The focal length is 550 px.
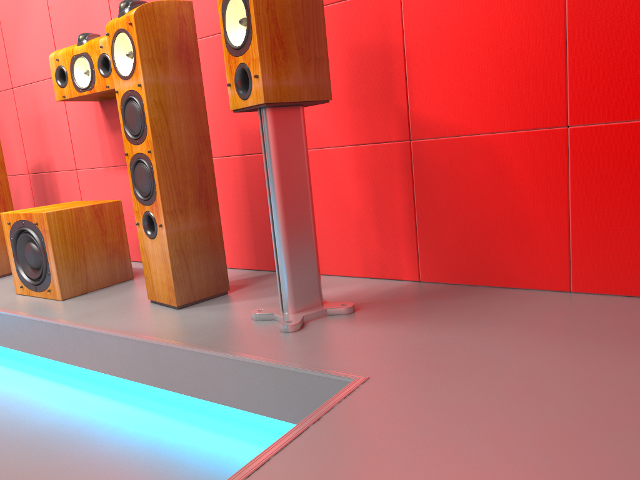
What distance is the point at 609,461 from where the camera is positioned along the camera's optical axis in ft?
2.82

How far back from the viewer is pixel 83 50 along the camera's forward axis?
7.97 ft

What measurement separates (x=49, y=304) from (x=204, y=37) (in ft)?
4.12

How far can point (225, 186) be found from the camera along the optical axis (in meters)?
2.43

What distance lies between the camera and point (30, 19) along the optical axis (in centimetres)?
299

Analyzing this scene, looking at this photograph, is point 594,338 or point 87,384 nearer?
point 594,338

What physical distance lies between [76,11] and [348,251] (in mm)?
1885

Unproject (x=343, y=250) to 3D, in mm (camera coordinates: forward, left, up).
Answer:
(2143, -91, -40)

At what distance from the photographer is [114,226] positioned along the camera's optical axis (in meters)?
2.41

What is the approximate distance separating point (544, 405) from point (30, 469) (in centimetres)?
130

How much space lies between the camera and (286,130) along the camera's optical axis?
161cm

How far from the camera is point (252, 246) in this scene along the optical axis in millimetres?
2408

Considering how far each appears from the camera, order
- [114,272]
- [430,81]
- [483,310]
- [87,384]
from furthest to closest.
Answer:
[114,272], [87,384], [430,81], [483,310]

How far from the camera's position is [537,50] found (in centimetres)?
161

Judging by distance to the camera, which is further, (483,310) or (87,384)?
(87,384)

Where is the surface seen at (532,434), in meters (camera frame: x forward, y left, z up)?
(0.96, -0.37, -0.33)

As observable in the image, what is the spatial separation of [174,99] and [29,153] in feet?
6.10

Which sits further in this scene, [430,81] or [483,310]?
[430,81]

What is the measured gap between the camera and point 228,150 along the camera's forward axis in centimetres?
238

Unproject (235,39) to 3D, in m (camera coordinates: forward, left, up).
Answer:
(1.56, 0.24, 0.57)

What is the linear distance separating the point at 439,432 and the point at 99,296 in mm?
1668

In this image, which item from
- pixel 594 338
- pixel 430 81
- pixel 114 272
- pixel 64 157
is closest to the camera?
pixel 594 338

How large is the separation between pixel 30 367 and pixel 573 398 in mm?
2025
